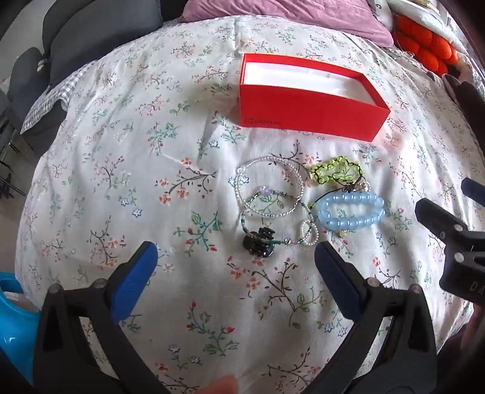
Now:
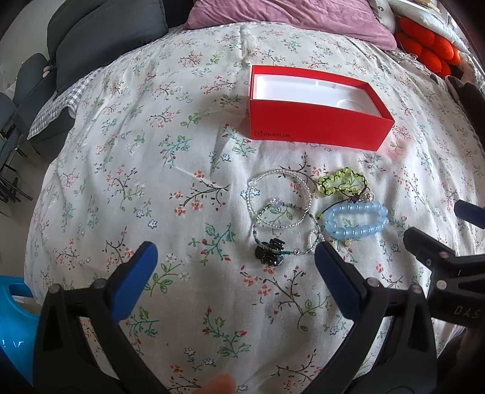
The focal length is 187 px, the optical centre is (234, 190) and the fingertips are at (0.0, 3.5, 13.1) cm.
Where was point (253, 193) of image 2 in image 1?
[242, 181]
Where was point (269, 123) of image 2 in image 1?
[259, 109]
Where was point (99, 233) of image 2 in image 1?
[84, 223]
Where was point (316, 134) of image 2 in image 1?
[309, 122]
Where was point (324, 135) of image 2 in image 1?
[317, 124]
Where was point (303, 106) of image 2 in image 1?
[295, 92]
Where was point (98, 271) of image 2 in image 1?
[82, 262]
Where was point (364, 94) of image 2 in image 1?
[359, 84]
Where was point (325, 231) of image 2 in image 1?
[318, 221]
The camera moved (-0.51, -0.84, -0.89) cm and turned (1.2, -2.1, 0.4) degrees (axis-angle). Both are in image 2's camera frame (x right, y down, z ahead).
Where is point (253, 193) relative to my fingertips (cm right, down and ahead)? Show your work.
In image 1: (242, 181)
Lens distortion: small
Corrected for the turn = (242, 181) rotated by (-1.2, 2.1, -0.4) degrees = (249, 185)
Parallax in y = 185 - 193 = -8 px, too small to triangulate
Estimated depth ≈ 18.1 cm
Right of the camera = (x - centre x) · depth / focal length = (253 - 234) · 18.1 / 187 = 1.8 cm
Down from the camera = (y - centre y) · depth / focal length = (193 - 190) · 18.1 / 187 = 0.3 cm
From the fingertips = (right, down, depth) - fingertips = (1.8, 0.3, 18.1) - (0.0, 3.5, 13.1) = (1.8, -3.2, 5.0) cm
If I closed now, would that point be between the fingertips? no
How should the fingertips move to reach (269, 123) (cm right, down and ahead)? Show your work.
In image 1: (259, 109)
Lens distortion: too large to triangulate
Estimated depth ≈ 19.2 cm
Right of the camera ≈ 3.7 cm
Down from the camera ≈ -7.3 cm
From the fingertips = (right, down, depth) - fingertips = (3.7, -7.3, 19.2) - (0.0, 3.5, 13.1) = (3.7, -10.8, 6.1) cm
If I closed now, would that point be between the fingertips? no
